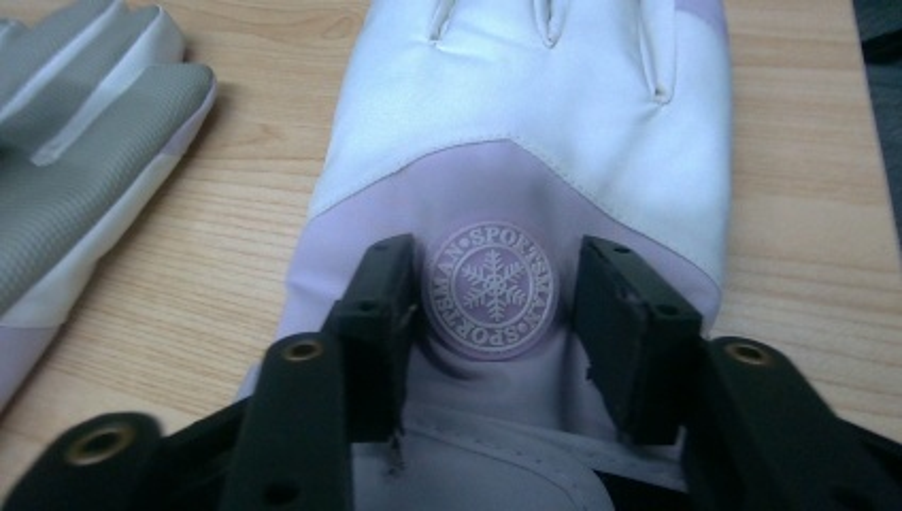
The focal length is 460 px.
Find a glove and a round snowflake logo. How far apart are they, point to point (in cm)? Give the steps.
Glove: pixel (105, 107), depth ≈ 15.1 cm
Round snowflake logo: pixel (490, 282), depth ≈ 8.6 cm
Difference across the image ≈ 13.2 cm
Depth difference = 15.1 − 8.6 = 6.5 cm
Straight-line distance = √(difference across the image² + depth difference²) = √(13.2² + 6.5²) = 14.7 cm
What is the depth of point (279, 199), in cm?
15.1
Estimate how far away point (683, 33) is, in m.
0.12
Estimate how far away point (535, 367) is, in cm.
8.6
